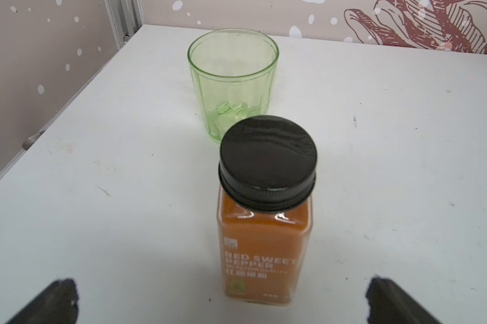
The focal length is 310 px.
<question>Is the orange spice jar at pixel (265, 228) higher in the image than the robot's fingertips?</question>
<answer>Yes.</answer>
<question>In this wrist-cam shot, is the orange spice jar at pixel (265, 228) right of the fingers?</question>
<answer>yes</answer>
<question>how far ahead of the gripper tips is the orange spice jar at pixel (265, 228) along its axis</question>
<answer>Around 36mm to go.</answer>
